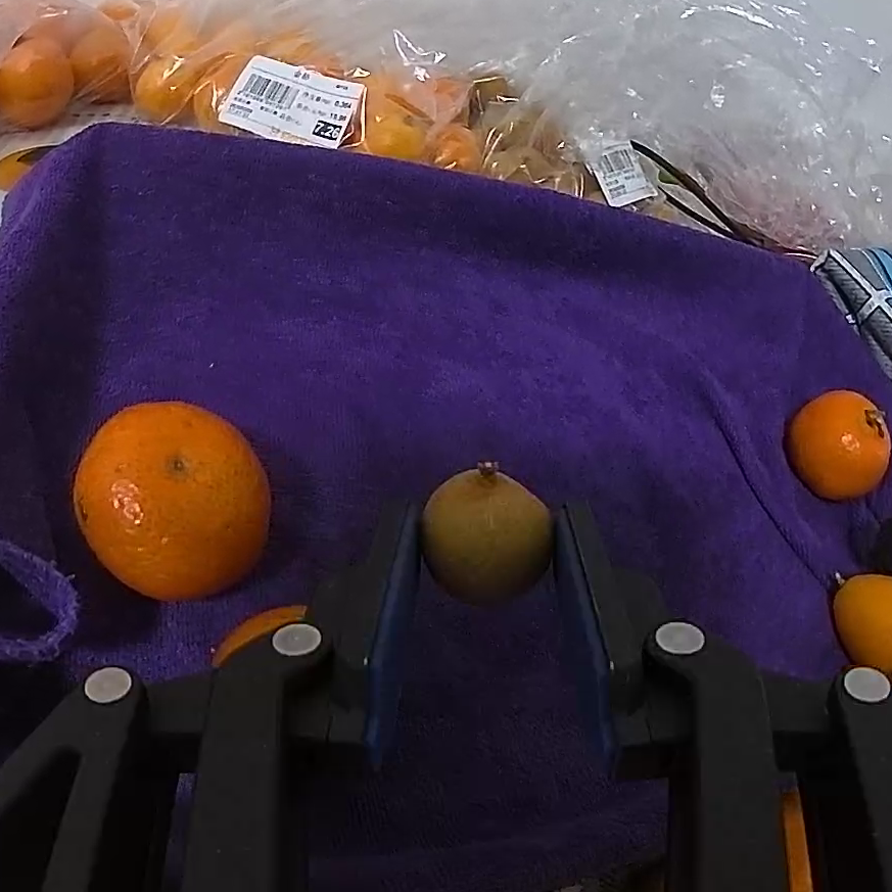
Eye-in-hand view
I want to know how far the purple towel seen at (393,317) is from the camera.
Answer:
Measured from the camera, the purple towel seen at (393,317) is 202 millimeters away.
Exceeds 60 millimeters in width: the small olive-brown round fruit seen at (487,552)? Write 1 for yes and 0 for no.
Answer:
0
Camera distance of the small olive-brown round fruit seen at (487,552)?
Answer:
Relative to the camera, the small olive-brown round fruit seen at (487,552) sits at a depth of 106 millimeters.
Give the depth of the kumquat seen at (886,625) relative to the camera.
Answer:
The distance between the lens and the kumquat seen at (886,625) is 153 millimeters.
